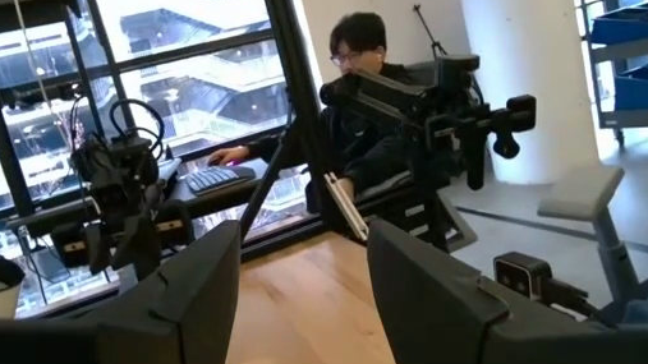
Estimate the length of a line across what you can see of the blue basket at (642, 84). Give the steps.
Actual size ≈ 29.4 cm
Edge pixels: (642, 67), (642, 109)
Size in the image = 109 − 67 = 42 px
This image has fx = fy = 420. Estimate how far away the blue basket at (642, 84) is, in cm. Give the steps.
Distance from the camera = focal length × actual size / size in the image = 420 × 29.4 / 42 = 294.0 cm
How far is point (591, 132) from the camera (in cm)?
272.9
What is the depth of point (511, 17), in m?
2.775
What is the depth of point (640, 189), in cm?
248.0
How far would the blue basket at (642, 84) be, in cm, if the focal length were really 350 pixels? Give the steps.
Distance from the camera = focal length × actual size / size in the image = 350 × 29.4 / 42 = 245.0 cm
